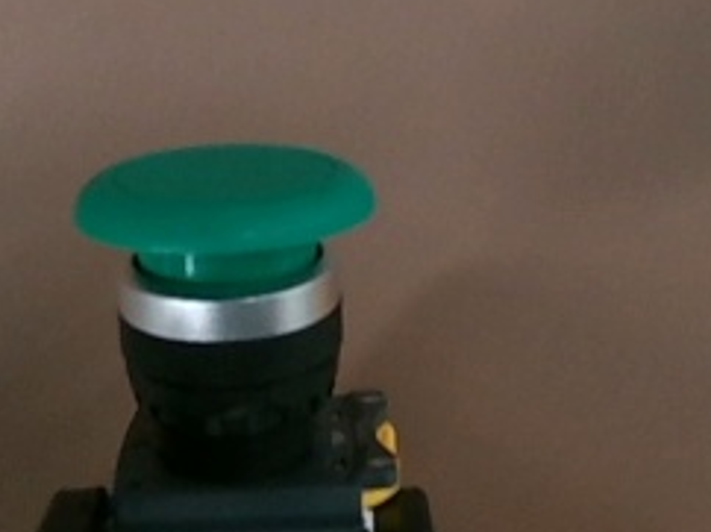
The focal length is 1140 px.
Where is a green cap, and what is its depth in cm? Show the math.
Position in the image: (224, 204)
Edge pixels: (77, 220), (365, 220)
Span in the image = 365 − 77 = 288 px
Real span ≈ 3.7 cm
Depth = focal length × real span / span in the image = 1140 × 3.7 / 288 = 14.6 cm
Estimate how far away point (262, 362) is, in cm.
14.5
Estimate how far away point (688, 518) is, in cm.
33.8
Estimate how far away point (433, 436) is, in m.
0.332
